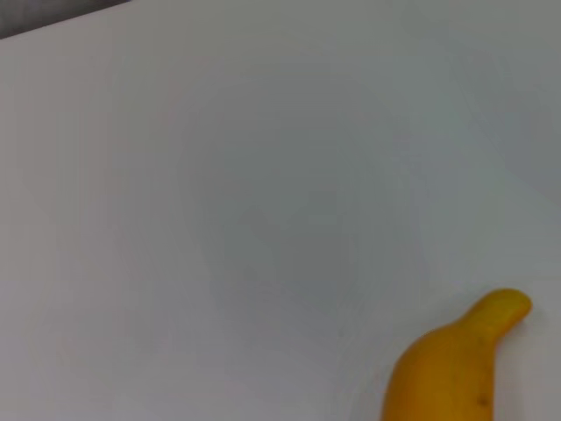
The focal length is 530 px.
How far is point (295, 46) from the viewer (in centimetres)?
35.5

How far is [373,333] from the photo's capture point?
22.5 centimetres

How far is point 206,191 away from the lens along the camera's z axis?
0.291 m

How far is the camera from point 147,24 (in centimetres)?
40.3

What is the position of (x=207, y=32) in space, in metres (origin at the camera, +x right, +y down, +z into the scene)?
(-0.048, -0.129, 0.384)

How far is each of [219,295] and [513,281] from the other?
0.129m

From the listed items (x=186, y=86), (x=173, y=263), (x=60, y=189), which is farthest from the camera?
(x=186, y=86)

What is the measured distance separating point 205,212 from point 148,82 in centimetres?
12.7

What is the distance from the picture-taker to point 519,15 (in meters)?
0.333

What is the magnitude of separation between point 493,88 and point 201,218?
17.7 cm

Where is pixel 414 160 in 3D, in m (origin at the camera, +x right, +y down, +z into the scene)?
(0.073, -0.027, 0.279)

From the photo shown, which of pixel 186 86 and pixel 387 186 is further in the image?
pixel 186 86

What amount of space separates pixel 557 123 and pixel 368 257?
4.92 inches

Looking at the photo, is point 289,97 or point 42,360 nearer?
point 42,360

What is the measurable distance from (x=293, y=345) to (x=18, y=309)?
5.50 inches

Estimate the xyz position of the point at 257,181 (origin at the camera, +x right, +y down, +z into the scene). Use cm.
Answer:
(-0.9, -1.7, 28.9)

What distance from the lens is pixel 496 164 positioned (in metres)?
0.267

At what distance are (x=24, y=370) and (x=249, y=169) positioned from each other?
0.481ft

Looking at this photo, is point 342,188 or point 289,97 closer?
point 342,188

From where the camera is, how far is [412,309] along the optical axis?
22.9cm

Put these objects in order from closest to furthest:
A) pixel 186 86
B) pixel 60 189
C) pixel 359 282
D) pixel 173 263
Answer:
pixel 359 282 → pixel 173 263 → pixel 60 189 → pixel 186 86

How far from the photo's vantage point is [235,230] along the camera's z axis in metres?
0.271

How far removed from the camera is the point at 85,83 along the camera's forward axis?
373mm
